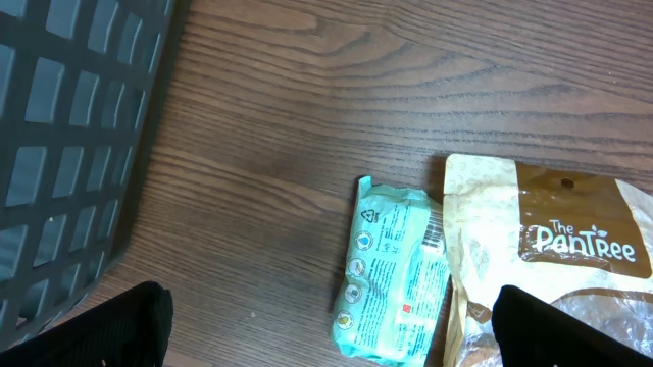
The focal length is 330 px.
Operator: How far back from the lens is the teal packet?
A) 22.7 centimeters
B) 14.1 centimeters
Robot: A
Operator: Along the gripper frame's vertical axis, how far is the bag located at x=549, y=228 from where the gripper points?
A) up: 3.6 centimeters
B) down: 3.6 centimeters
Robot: B
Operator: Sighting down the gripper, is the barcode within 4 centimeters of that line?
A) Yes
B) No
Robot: B
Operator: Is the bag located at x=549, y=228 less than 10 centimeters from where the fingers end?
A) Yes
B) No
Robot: B
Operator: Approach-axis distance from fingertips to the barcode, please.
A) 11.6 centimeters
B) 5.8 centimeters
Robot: A
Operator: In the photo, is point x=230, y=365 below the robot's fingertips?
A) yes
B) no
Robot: A
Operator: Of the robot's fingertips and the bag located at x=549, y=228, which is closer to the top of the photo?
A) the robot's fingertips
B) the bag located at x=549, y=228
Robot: B
